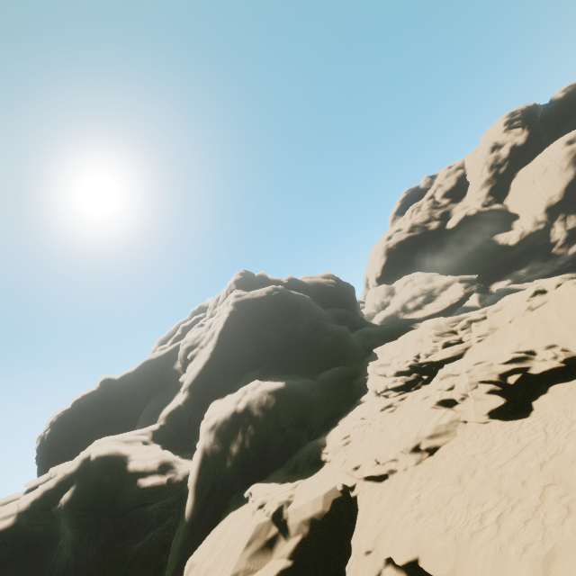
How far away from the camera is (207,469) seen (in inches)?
911

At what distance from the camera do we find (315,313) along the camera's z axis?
49.1 m

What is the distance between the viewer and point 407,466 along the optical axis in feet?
39.0

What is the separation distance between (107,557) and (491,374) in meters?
29.1

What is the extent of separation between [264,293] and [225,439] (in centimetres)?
2422

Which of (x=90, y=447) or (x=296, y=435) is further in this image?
(x=90, y=447)

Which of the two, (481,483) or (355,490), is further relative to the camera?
(355,490)

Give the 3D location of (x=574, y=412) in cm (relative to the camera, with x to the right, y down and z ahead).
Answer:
(880, 383, 884)

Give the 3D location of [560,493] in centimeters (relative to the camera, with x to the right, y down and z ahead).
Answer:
(597, 451, 632)

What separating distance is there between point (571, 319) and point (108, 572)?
3358 centimetres

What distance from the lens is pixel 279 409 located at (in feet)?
83.3

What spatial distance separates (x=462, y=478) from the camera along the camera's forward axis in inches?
370

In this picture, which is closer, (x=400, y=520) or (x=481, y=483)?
(x=481, y=483)

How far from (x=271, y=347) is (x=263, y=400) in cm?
1481

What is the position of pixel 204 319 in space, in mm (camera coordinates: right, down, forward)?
(-16332, 6091, 56500)

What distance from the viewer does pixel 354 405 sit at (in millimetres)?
26688

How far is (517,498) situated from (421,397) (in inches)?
402

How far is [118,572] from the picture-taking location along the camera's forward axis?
71.3 ft

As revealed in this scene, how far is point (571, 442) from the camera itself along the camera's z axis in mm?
7547

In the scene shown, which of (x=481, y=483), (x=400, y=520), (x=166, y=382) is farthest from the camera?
(x=166, y=382)

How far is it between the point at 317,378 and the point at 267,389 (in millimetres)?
7833

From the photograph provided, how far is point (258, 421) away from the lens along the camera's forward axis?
77.6 ft

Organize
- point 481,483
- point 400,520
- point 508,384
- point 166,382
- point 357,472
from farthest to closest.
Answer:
1. point 166,382
2. point 357,472
3. point 508,384
4. point 400,520
5. point 481,483
